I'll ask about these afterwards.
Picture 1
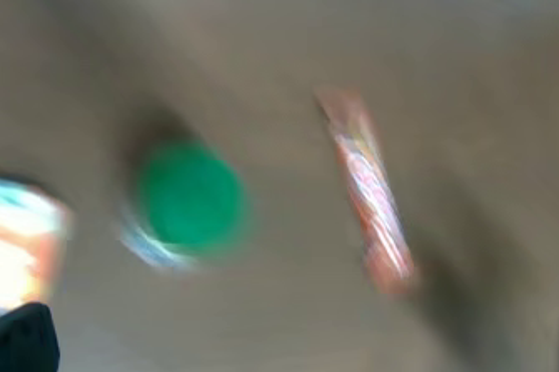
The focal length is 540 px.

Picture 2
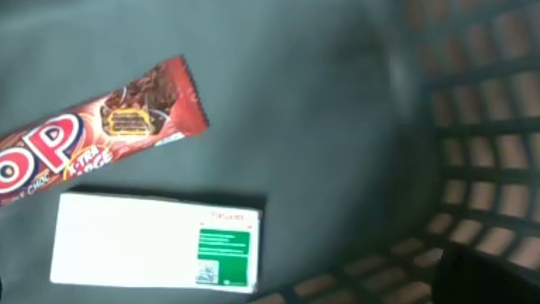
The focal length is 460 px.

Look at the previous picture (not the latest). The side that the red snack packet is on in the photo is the right.
